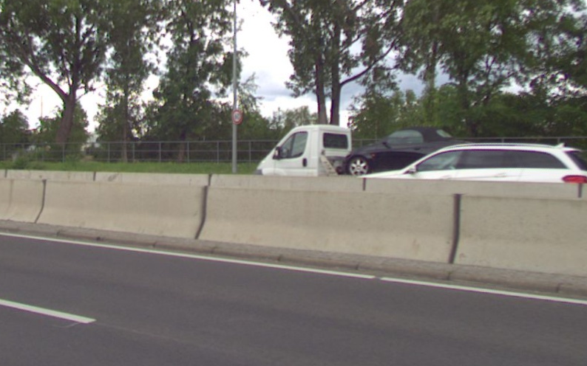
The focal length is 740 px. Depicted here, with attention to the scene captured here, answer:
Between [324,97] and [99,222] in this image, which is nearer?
[99,222]

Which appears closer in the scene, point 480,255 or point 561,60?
point 480,255

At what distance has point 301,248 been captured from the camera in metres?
9.34

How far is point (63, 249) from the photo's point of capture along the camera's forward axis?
997 cm

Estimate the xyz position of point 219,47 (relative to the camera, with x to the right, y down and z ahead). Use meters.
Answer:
(-4.24, -7.47, 41.45)

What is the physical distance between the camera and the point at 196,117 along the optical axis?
40981 mm

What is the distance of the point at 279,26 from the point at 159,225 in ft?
115

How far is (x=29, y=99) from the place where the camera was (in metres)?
54.5

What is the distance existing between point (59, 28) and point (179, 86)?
7813 mm

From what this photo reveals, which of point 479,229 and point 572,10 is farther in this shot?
point 572,10

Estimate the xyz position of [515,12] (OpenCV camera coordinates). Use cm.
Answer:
(862, -665, 3089)

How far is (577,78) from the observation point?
32.7m

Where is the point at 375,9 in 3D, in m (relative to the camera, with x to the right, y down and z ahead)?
(3.80, -8.07, 35.94)

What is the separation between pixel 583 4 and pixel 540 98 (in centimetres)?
446

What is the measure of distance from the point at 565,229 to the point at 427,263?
137cm

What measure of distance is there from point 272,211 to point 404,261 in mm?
1961

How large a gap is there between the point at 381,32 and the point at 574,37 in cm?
810

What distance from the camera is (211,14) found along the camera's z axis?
3737 centimetres

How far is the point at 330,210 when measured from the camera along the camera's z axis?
9355 mm

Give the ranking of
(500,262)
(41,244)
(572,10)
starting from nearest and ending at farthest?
(500,262) → (41,244) → (572,10)

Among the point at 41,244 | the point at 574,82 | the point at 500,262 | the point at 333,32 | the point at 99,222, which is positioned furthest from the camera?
the point at 574,82

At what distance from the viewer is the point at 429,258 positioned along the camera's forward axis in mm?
8558

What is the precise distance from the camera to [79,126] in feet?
179
